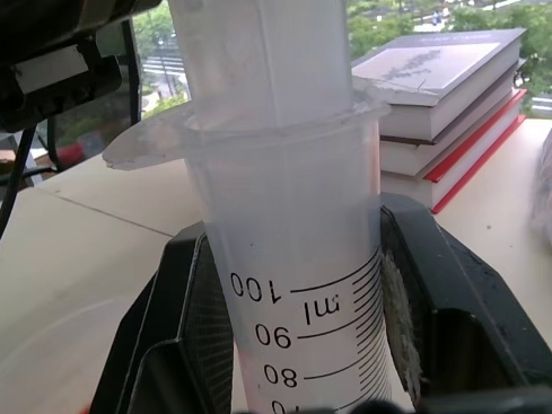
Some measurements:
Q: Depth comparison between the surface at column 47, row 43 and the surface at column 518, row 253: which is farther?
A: the surface at column 518, row 253
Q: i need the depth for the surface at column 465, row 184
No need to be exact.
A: about 18in
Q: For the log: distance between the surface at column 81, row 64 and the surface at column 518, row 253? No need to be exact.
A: about 14in
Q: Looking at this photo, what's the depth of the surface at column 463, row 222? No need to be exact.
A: about 16in
